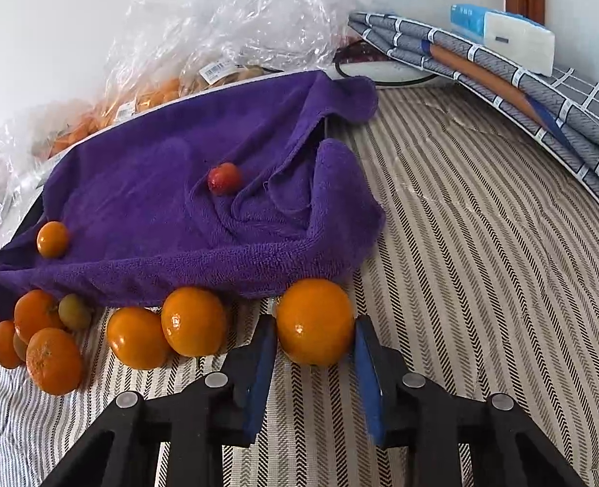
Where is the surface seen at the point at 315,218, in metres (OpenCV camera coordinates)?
(0.007, -0.011, 0.128)

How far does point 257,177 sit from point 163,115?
0.562 ft

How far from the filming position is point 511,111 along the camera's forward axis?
0.17 metres

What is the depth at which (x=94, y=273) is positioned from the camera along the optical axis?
13.7 centimetres

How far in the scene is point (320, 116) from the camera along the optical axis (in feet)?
0.59

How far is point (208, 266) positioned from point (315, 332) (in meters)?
0.05

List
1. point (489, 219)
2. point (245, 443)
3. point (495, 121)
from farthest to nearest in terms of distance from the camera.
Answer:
point (495, 121) > point (489, 219) > point (245, 443)

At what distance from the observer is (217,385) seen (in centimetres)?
7.5

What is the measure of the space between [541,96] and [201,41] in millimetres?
391

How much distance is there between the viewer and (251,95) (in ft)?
0.83

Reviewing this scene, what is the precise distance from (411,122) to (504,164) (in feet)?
0.28

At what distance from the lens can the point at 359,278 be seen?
14.2 centimetres

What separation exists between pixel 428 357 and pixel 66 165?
41.0 cm

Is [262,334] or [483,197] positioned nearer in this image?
[262,334]

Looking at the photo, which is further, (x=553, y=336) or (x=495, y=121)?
(x=495, y=121)

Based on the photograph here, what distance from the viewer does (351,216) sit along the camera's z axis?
0.445 ft

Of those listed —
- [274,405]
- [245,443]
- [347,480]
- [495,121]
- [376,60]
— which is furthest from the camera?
[376,60]

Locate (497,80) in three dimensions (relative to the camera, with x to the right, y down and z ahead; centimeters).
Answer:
(14.7, -12.4, 16.4)

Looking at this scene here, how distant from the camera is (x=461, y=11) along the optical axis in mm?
243

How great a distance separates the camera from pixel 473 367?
4.00 inches

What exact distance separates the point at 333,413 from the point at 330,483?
0.098 ft

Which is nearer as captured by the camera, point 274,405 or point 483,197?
point 274,405

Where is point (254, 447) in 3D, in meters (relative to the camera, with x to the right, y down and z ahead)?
(-0.020, 0.083, 0.101)
